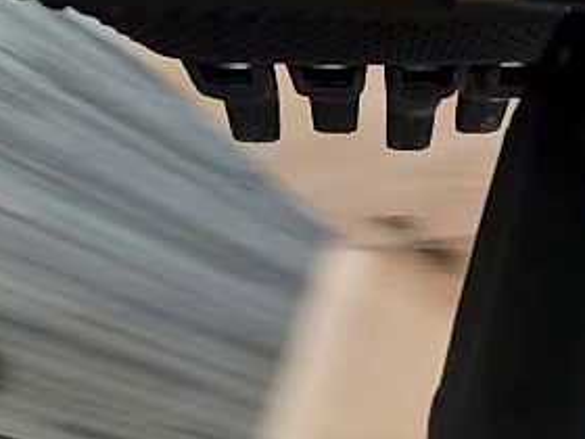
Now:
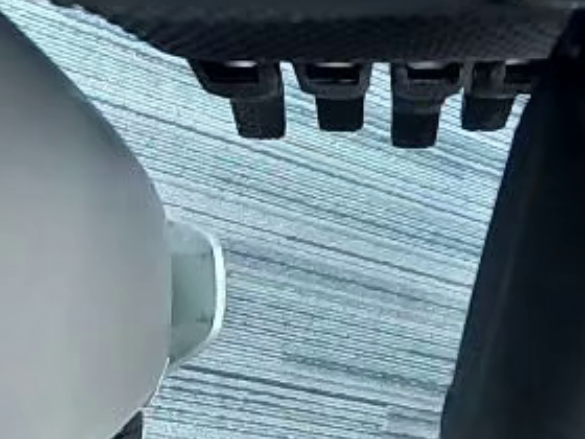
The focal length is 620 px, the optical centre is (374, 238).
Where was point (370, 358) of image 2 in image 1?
[144, 432]
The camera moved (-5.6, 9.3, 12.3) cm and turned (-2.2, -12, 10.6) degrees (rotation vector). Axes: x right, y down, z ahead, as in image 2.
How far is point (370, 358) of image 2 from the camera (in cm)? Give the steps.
Same point in image 1: (144, 432)
Lens distortion: small
Without the rotation = (144, 432) rotated by (2.2, 12, -10.6) degrees = (318, 423)
Parallax in y = 423 - 358 = 65 px
Pixels from centre = 423 - 238 = 185 px
Depth = (focal length × move down - pixels from centre × move ahead) / parallax = (620 × 9.3 - 185 × 12.3) / 65 = (5766 - 2275.5) / 65 = 3490.5 / 65 = 53.7 cm
